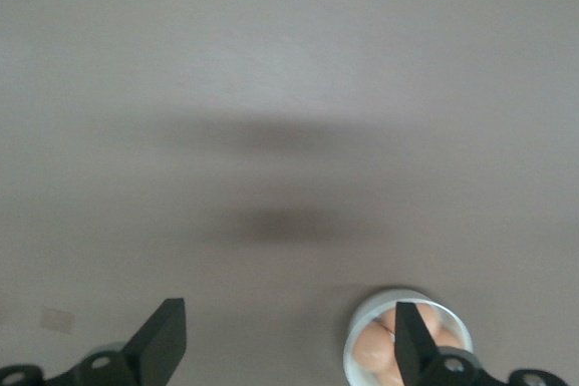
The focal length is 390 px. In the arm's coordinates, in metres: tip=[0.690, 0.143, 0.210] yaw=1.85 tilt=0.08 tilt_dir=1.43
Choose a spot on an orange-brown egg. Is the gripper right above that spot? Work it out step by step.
Orange-brown egg: pixel (373, 347)
Going straight down, the gripper lands at: (290, 200)
Offset right in the image ~ 0.073 m
Offset up in the image ~ -0.130 m
Image right, in the arm's axes = (cos(yaw), sin(yaw)) = (cos(1.85), sin(1.85)) = (-0.276, 0.961)
Image up, in the arm's axes = (-sin(yaw), cos(yaw)) = (-0.961, -0.276)
Move = offset right * image right + offset up * image up = 0.073 * (-0.276, 0.961) + (-0.130) * (-0.961, -0.276) = (0.105, 0.106) m
Target = tip + move = (0.690, 0.143) + (0.105, 0.106) = (0.795, 0.249) m
Distance to move = sqrt(0.105**2 + 0.106**2) = 0.149 m
Lined up (within 0.02 m)? 0.149 >= 0.02, so no
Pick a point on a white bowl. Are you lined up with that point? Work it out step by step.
White bowl: pixel (362, 380)
Going straight down, the gripper lands at: (290, 200)
Offset right in the image ~ 0.066 m
Offset up in the image ~ -0.173 m
Image right, in the arm's axes = (cos(yaw), sin(yaw)) = (cos(1.85), sin(1.85)) = (-0.276, 0.961)
Image up, in the arm's axes = (-sin(yaw), cos(yaw)) = (-0.961, -0.276)
Move = offset right * image right + offset up * image up = 0.066 * (-0.276, 0.961) + (-0.173) * (-0.961, -0.276) = (0.148, 0.111) m
Target = tip + move = (0.690, 0.143) + (0.148, 0.111) = (0.838, 0.254) m
Distance to move = sqrt(0.148**2 + 0.111**2) = 0.185 m
Lined up (within 0.02 m)? 0.185 >= 0.02, so no
